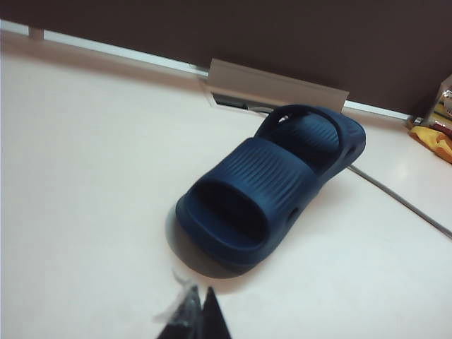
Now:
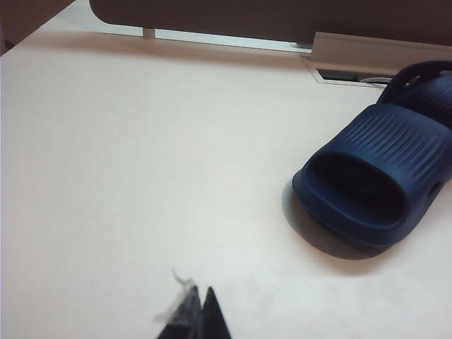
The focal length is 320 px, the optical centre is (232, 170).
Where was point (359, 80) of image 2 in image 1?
[247, 108]
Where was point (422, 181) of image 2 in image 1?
[282, 208]
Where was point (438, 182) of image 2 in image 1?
[297, 208]
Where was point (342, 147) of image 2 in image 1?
[221, 176]
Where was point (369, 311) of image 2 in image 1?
[232, 325]
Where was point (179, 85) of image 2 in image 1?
[65, 96]
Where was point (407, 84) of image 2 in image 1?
[282, 119]
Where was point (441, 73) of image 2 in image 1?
[308, 112]
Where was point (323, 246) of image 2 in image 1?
[199, 268]
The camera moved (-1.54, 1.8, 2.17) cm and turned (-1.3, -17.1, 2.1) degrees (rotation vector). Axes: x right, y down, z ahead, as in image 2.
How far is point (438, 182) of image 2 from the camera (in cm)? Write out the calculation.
In image 1: (297, 208)
Lens distortion: small
Without the rotation = (297, 208) rotated by (1.3, 17.1, -2.1) degrees = (407, 200)
Disparity in x = 407 - 438 = -31 px
Pixels from centre = 407 - 232 = 175 px
Depth = (focal length * move right - pixels from centre * move ahead) / disparity = (320 * (-1.54) - 175 * 2.17) / (-31) = (-492.8 - 379.75) / (-31) = -872.55 / (-31) = 28.1 cm
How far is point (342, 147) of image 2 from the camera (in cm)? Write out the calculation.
In image 1: (221, 176)
Lens distortion: small
Without the rotation = (221, 176) rotated by (1.3, 17.1, -2.1) degrees = (319, 167)
Disparity in x = 319 - 342 = -23 px
Pixels from centre = 319 - 232 = 87 px
Depth = (focal length * move right - pixels from centre * move ahead) / disparity = (320 * (-1.54) - 87 * 2.17) / (-23) = (-492.8 - 188.79) / (-23) = -681.59 / (-23) = 29.6 cm
